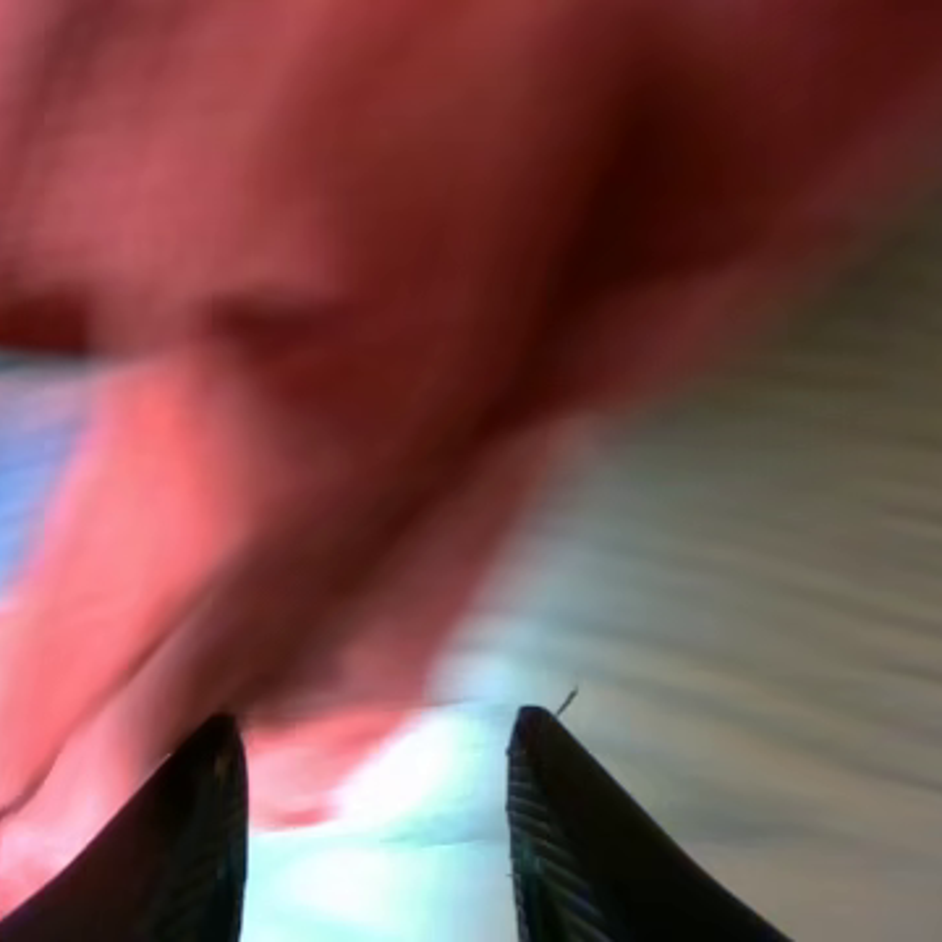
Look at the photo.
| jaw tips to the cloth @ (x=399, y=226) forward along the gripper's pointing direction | 5.1 centimetres |
